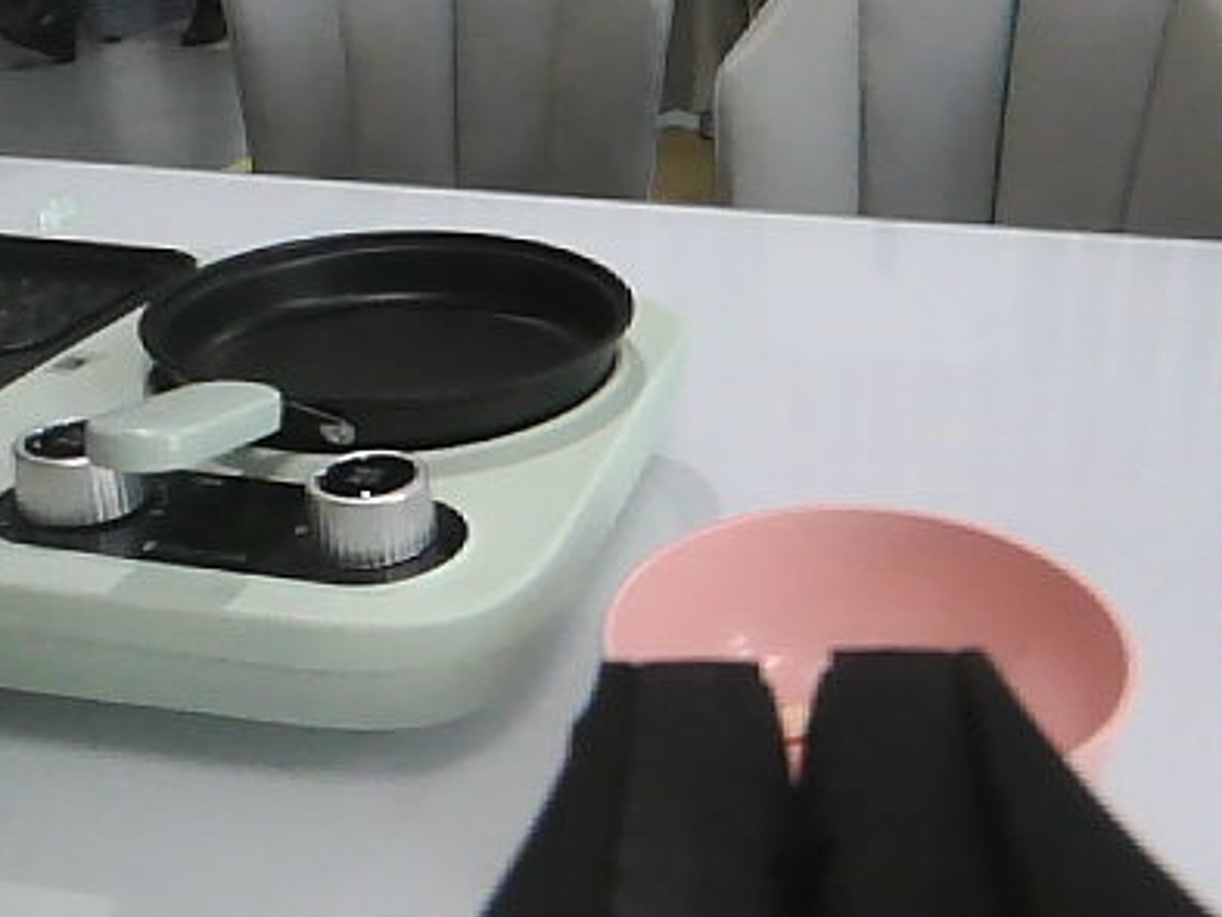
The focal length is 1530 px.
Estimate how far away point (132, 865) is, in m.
0.382
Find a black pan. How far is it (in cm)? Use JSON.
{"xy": [427, 340], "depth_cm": 56.1}
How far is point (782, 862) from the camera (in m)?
0.092
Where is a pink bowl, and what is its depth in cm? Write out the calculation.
Pixel: (785, 589)
Edges: (607, 625), (1123, 631)
Apparent size = √((1123 − 607)² + (631 − 625)²) = 516 px
True size ≈ 13.2 cm
Depth = focal length × true size / apparent size = 1530 × 13.2 / 516 = 39.1 cm
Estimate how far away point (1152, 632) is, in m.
0.501
